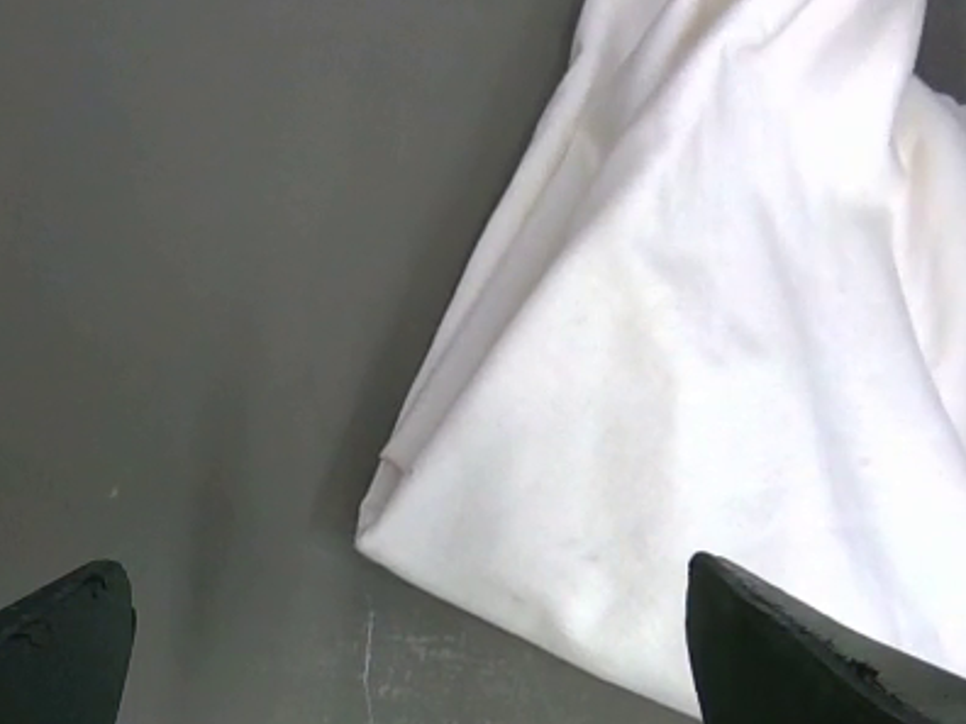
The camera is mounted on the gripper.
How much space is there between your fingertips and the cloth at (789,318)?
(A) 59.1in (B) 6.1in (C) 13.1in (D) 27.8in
B
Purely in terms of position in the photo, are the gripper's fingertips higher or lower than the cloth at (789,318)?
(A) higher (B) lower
B
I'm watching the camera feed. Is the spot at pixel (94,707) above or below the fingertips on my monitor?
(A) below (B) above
A
